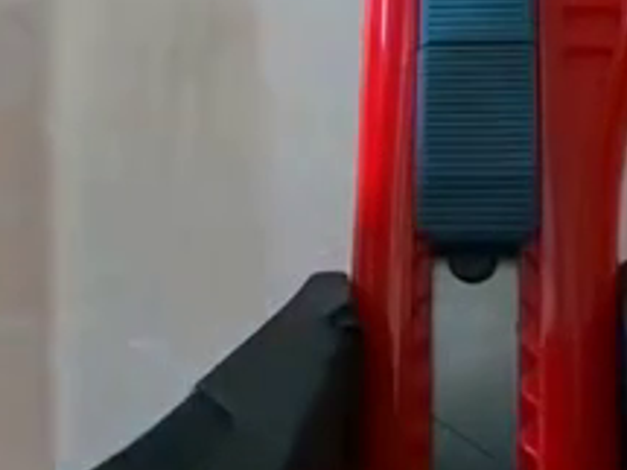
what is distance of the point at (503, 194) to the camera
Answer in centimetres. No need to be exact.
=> 9 centimetres.
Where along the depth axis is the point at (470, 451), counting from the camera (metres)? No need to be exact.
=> 0.09 metres.
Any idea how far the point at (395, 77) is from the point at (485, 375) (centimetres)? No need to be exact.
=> 3 centimetres.
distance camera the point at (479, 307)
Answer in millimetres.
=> 90 millimetres.
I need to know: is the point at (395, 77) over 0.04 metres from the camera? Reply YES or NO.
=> YES.
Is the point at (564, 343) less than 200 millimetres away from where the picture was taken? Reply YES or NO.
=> YES.
